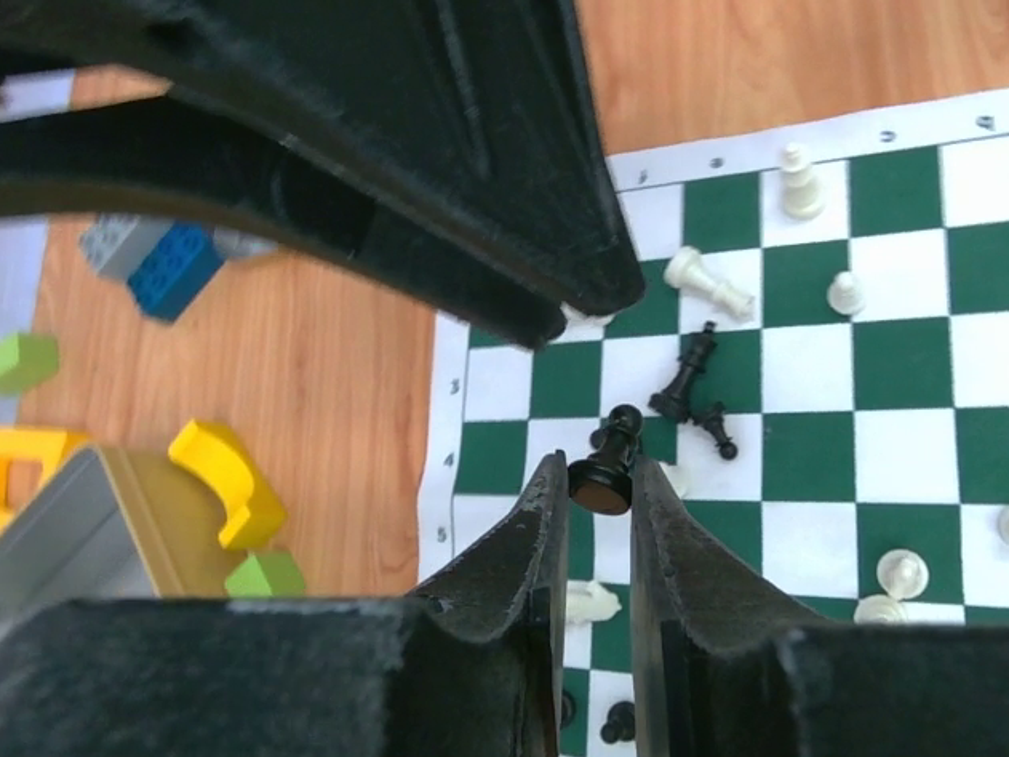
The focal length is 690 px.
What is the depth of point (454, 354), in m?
0.356
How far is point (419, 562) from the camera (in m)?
0.340
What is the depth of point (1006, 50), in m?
0.284
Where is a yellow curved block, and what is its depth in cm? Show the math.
Position in the image: (210, 452)
Endpoints: (190, 421), (263, 544)
Size in the image = √((263 − 190)² + (544 − 421)²) = 143 px
Physical size ≈ 8.1 cm
Depth = focal length × physical size ÷ size in the image = 690 × 8.1 ÷ 143 = 39.1 cm
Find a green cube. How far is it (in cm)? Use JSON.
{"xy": [16, 364], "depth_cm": 45.7}
